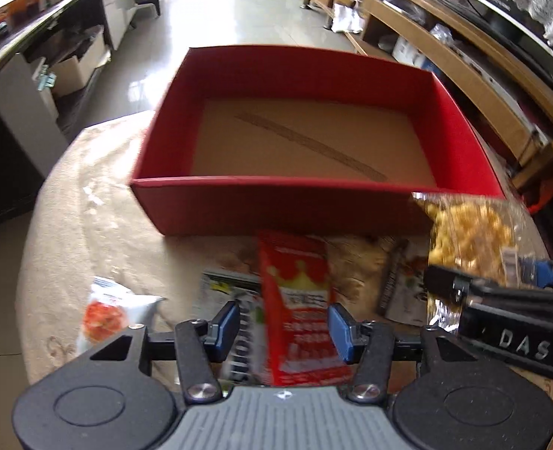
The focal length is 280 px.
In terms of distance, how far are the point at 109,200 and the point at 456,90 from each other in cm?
78.4

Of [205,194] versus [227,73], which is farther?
[227,73]

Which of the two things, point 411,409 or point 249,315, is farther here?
point 249,315

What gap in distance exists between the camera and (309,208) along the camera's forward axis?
17.6 centimetres

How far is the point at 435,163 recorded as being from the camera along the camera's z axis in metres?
0.255

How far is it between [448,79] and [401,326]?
66.0cm

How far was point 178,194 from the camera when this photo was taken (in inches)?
6.14

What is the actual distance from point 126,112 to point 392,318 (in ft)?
2.632

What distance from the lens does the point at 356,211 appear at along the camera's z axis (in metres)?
0.181

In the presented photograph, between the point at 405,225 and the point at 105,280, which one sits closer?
the point at 105,280

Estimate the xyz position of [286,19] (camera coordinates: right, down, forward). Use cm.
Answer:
(4.0, -101.6, 109.5)

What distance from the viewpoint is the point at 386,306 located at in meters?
0.192

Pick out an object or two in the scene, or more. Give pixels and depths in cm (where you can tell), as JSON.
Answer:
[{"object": "cloth-covered table", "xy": [76, 208], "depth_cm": 21.0}, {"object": "red snack packet", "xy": [300, 309]}, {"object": "red box", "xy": [281, 205], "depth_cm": 17.3}]

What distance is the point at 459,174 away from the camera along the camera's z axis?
0.730 ft

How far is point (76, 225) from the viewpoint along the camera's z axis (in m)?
0.202

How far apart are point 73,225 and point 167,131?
12.1 cm

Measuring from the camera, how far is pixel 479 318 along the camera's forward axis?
0.078 metres

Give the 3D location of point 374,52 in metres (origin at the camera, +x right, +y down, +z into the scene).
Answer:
(0.299, -0.547, 0.713)
